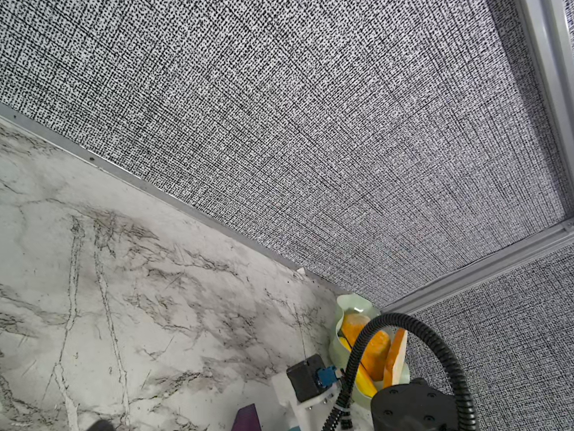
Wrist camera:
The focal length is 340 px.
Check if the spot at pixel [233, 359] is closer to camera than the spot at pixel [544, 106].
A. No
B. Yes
B. Yes
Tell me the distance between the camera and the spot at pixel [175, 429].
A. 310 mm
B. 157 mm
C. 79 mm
A. 310 mm
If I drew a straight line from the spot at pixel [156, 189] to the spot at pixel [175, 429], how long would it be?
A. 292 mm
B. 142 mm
A. 292 mm
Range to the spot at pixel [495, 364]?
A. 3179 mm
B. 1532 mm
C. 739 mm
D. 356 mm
C. 739 mm
